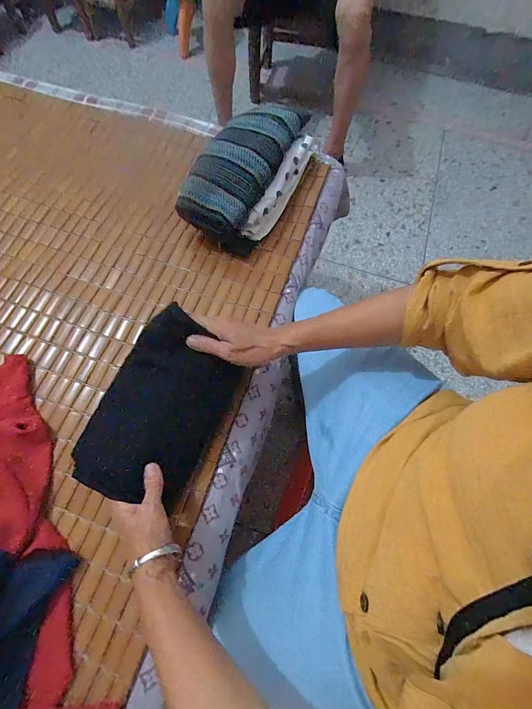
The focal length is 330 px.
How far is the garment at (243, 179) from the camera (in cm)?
57.4
